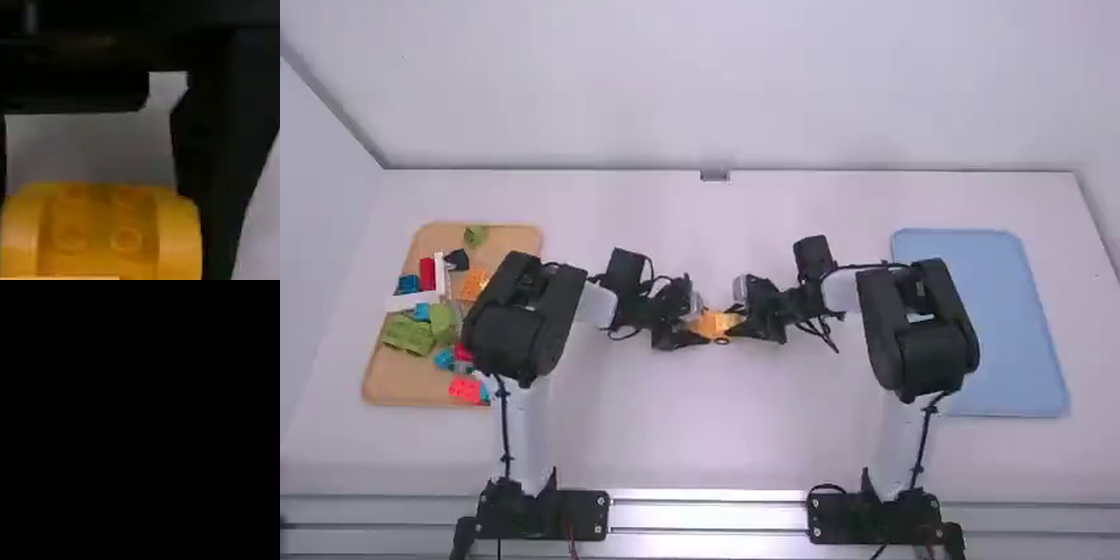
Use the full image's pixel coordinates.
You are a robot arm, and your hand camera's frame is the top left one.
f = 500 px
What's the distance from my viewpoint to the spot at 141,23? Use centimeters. Close to 12.8cm.
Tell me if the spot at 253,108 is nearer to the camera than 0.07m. nope
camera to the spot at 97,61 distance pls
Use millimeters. 147mm, roughly.
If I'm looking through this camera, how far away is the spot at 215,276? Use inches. 5.6in from the camera.
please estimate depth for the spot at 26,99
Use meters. About 0.161m.
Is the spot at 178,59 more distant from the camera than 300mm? nope
